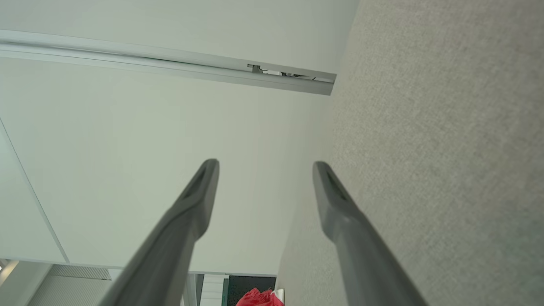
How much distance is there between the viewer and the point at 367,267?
0.063 meters

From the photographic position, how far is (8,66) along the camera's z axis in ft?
1.987

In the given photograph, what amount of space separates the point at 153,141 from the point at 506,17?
2.638 ft

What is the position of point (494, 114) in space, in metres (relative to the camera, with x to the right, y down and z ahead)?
(0.120, -0.021, 0.126)

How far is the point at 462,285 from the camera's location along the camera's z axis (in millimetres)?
134

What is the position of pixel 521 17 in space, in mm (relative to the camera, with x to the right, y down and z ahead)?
(127, -69, 115)

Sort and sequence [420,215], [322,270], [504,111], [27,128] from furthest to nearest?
[27,128], [322,270], [420,215], [504,111]

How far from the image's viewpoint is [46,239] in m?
1.012

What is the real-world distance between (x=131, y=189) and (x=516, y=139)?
987mm

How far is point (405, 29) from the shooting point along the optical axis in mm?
206

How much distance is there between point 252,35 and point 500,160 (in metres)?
0.579

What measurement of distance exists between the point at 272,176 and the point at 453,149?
713mm

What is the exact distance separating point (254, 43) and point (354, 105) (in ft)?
1.338

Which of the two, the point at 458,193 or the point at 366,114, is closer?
the point at 458,193

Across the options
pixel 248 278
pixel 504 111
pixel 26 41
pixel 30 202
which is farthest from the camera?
pixel 248 278

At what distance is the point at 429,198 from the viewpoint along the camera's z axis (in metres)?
0.162

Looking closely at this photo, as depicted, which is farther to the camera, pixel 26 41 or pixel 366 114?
pixel 26 41

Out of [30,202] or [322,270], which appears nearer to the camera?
[322,270]

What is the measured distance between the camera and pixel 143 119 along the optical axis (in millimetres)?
707

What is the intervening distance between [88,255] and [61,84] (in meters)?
0.828

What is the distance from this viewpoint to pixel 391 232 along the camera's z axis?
19.4cm

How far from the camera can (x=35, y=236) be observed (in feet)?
3.278

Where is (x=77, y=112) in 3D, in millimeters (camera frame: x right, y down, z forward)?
(-576, -120, 689)
